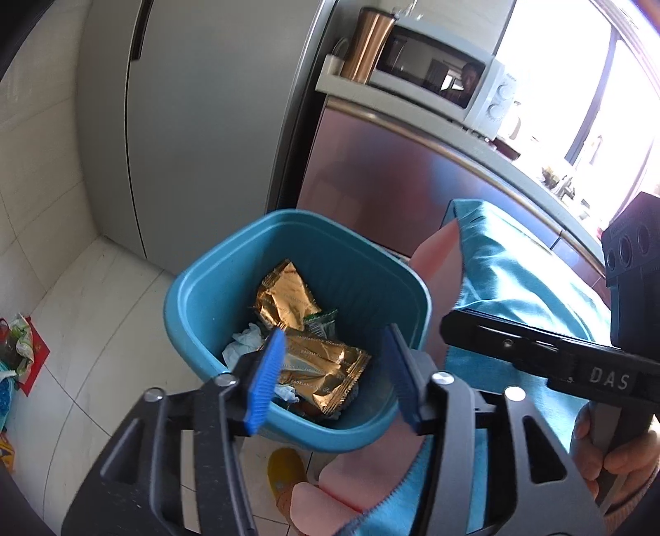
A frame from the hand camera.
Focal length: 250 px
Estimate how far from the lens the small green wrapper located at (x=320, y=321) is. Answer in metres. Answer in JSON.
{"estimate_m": 0.275}

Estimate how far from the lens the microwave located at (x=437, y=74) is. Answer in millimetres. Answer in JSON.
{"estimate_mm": 471}

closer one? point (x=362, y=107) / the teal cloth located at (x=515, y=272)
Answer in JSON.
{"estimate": "teal cloth located at (x=515, y=272)"}

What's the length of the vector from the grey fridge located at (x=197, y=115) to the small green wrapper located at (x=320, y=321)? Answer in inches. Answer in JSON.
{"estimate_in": 19.5}

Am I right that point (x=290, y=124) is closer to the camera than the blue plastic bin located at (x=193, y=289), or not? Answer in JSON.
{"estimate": false}

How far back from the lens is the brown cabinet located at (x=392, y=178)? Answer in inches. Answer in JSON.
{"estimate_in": 20.7}

